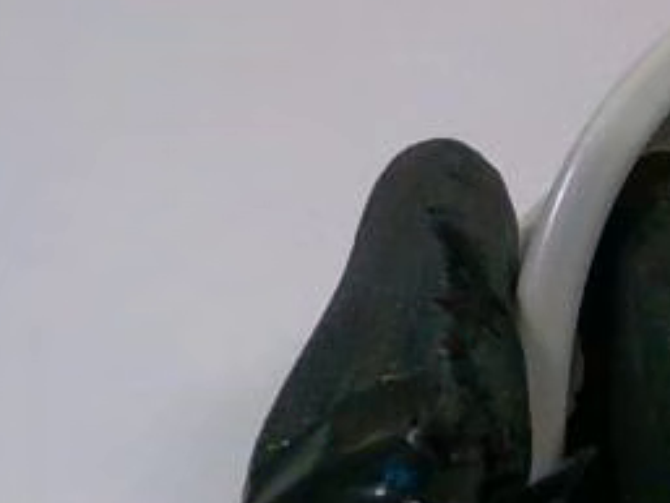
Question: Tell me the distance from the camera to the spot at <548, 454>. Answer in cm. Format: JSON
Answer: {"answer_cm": 7.2}

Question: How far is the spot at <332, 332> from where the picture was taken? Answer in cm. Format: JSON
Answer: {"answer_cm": 6.9}

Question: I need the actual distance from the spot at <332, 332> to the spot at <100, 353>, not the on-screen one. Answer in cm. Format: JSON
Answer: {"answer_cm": 23.8}

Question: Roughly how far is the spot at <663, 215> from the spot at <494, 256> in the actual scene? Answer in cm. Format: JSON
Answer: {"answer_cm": 1.2}

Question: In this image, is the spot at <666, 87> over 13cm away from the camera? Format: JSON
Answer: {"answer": false}

